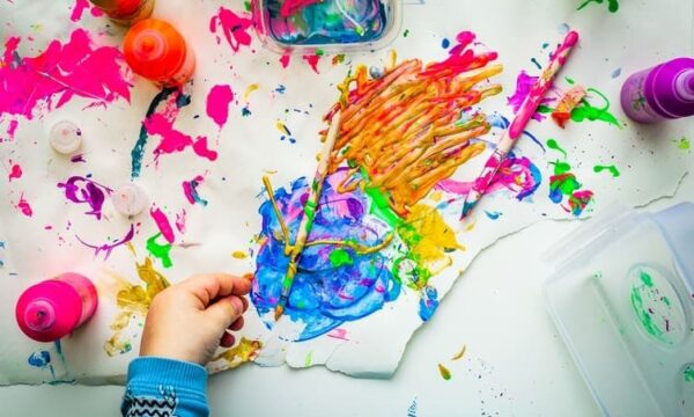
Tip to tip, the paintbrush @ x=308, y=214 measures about 17.3 cm.
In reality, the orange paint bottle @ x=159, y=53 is 4.3 cm wide.
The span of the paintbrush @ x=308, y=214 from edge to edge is 1.1 cm.
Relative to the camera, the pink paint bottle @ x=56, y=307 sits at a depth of 68.5 cm.
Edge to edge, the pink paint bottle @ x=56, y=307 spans 4.4 cm.
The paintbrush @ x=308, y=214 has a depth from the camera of 72.0 cm.
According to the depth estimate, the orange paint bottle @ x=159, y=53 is 69.8 cm from the camera.
